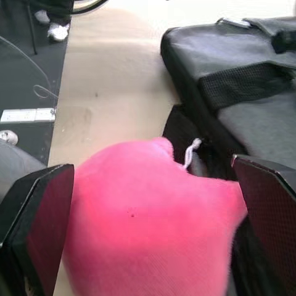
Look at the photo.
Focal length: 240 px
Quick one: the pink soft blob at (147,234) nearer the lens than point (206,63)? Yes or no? yes
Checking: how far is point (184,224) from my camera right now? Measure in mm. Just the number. 90
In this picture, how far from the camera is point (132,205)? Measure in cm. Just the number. 9.5
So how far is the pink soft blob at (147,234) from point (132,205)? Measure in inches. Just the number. 0.5
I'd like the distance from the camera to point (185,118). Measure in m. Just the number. 0.193
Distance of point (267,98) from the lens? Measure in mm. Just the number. 171
